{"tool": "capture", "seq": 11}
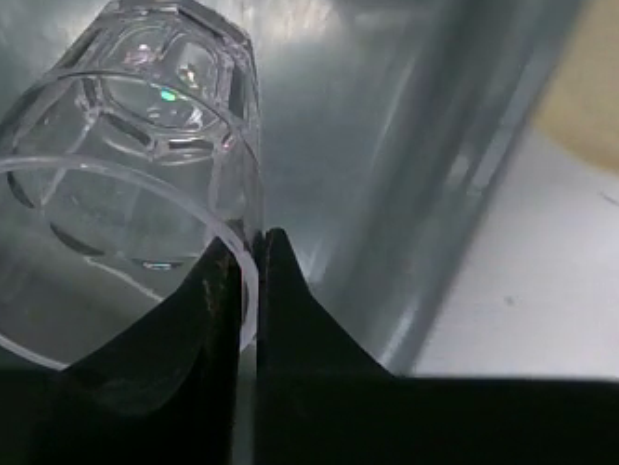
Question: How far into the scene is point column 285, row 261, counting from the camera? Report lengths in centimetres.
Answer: 12.3

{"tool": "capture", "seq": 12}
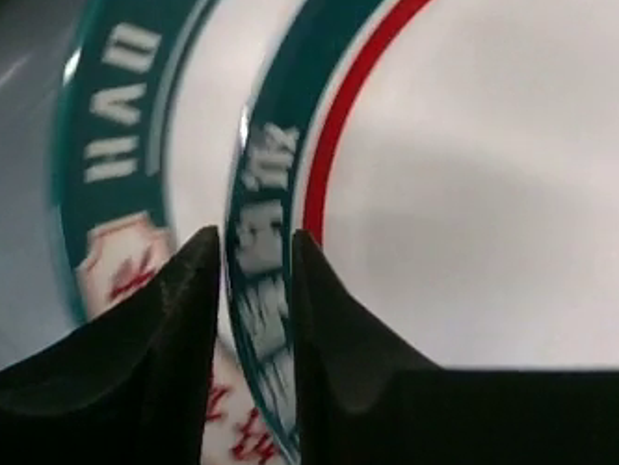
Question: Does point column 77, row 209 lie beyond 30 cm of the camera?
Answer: Nope

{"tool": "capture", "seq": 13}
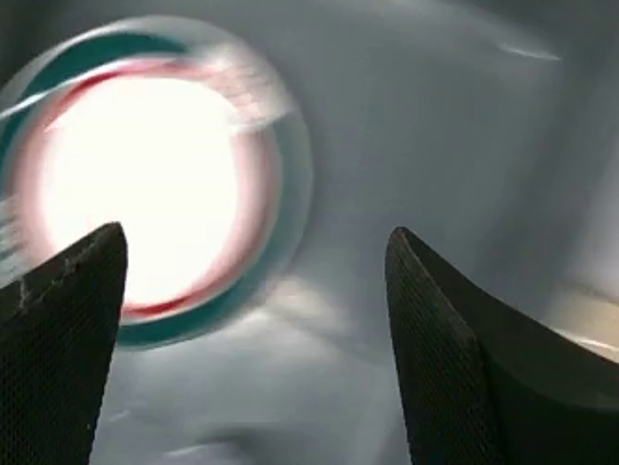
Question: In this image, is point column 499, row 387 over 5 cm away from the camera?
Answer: Yep

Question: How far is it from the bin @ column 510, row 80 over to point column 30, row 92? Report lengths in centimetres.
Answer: 30.0

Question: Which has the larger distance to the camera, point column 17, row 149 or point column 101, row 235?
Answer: point column 17, row 149

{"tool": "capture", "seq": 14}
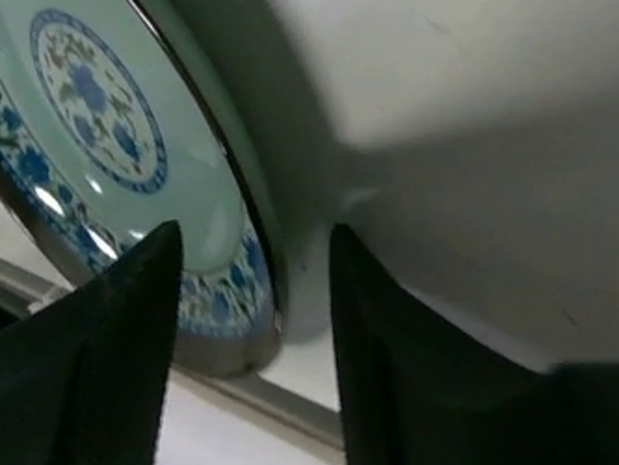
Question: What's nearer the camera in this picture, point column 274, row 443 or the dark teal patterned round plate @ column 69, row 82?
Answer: dark teal patterned round plate @ column 69, row 82

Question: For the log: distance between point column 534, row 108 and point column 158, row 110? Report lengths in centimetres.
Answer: 8.9

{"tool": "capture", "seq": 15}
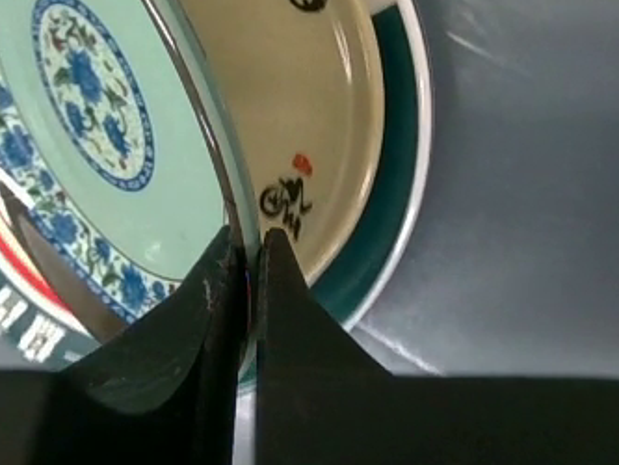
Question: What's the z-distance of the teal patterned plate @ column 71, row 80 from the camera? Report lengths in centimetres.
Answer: 17.7

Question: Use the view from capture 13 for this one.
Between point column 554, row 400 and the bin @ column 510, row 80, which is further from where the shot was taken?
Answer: bin @ column 510, row 80

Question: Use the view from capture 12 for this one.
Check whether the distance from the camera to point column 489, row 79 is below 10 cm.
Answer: Nope

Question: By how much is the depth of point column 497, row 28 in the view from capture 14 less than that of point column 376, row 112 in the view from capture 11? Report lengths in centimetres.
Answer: 26.7

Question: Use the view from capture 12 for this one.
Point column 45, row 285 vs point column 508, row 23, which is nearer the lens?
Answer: point column 508, row 23

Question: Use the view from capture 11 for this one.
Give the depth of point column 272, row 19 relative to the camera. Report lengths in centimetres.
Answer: 35.5

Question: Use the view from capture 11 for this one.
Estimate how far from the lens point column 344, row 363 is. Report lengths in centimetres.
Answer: 8.4

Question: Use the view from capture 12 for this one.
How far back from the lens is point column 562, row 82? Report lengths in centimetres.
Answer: 18.2

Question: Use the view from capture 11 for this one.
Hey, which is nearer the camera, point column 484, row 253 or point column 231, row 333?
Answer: point column 231, row 333

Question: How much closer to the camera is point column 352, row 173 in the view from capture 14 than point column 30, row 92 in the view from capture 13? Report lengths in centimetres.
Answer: 31.4

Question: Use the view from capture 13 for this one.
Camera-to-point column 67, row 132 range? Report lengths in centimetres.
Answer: 45.7

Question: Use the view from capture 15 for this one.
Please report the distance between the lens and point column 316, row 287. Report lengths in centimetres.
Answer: 23.4

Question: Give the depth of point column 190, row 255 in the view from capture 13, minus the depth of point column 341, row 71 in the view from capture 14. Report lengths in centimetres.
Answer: 32.8

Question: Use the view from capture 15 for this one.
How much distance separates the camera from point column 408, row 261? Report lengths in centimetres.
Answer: 25.3

